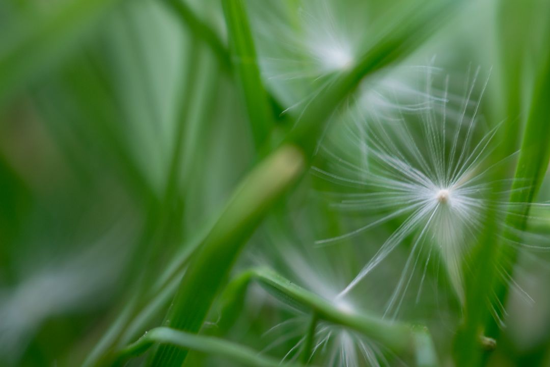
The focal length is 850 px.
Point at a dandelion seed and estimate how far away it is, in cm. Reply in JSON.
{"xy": [420, 184], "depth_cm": 5.8}
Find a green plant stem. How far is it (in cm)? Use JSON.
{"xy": [331, 315], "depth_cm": 4.7}
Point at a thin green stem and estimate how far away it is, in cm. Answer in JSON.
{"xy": [309, 339], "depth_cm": 4.9}
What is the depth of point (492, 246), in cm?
5.2
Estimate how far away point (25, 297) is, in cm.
7.4
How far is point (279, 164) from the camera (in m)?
0.046
